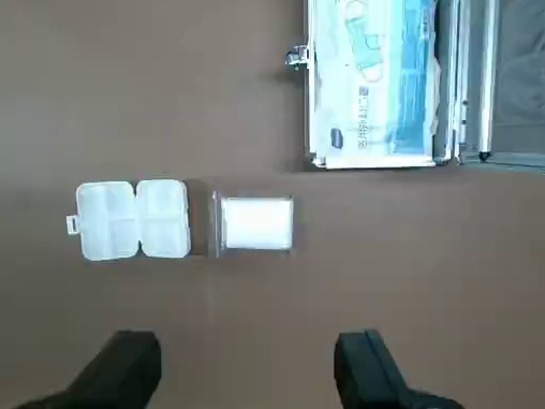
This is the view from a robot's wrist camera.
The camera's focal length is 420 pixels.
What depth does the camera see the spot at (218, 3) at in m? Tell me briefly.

Somewhere near 0.559 m.

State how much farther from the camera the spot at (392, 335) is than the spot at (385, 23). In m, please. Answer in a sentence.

It's 0.152 m farther away.

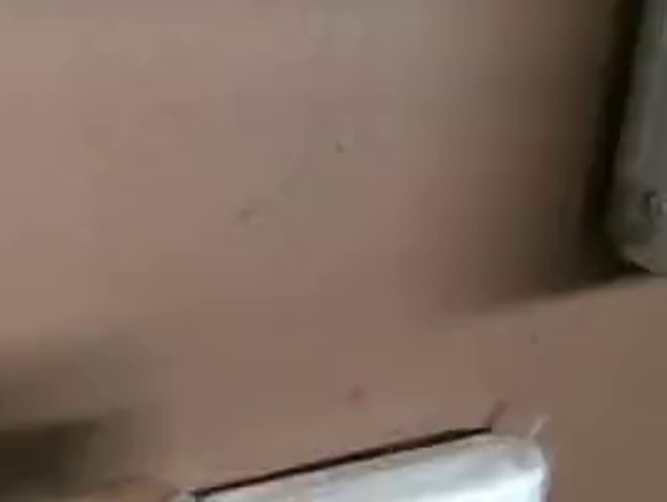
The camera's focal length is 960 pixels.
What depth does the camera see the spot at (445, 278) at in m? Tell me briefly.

Somewhere near 0.243 m.

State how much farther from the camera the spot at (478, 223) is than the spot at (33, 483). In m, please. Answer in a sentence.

It's 0.048 m farther away.

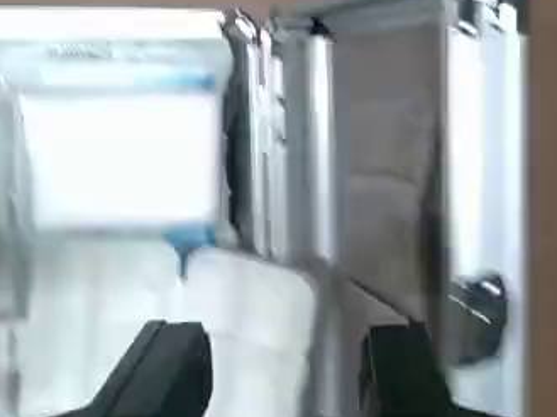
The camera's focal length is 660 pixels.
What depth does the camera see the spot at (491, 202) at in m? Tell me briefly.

Somewhere near 0.224 m.

